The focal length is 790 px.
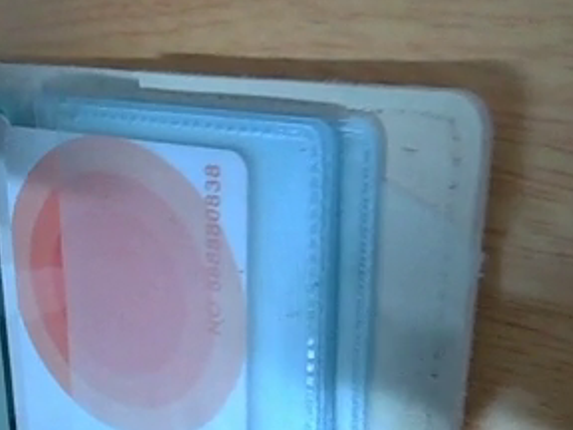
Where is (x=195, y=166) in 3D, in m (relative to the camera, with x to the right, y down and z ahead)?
(-0.014, -0.007, 0.120)

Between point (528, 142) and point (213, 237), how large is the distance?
4.7 cm

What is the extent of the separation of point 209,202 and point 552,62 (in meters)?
0.05

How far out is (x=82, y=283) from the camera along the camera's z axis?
0.456ft

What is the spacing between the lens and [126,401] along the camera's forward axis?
13.8 centimetres

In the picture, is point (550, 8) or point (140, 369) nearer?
point (550, 8)

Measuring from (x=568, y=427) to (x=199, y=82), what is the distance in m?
0.07

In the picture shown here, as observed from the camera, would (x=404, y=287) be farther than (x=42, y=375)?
No

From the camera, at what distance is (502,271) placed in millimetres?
107

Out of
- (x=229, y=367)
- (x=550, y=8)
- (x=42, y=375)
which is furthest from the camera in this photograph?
(x=42, y=375)

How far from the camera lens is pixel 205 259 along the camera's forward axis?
0.12 metres

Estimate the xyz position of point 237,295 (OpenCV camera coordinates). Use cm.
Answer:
(-0.8, 1.2, 12.0)

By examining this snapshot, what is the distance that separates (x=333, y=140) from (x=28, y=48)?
0.07 metres

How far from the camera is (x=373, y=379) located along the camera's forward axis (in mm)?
113

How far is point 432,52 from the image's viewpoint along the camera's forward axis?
0.346 feet

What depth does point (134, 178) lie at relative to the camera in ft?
0.41

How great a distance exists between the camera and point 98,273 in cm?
13.6

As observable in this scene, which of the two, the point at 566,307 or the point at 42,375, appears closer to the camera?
the point at 566,307

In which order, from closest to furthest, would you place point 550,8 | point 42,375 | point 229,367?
point 550,8 → point 229,367 → point 42,375

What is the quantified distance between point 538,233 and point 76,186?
76mm

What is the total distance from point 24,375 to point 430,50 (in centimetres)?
10.3

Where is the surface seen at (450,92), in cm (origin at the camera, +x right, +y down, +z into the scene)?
(2.1, -1.5, 10.2)

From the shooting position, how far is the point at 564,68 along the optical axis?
97 millimetres
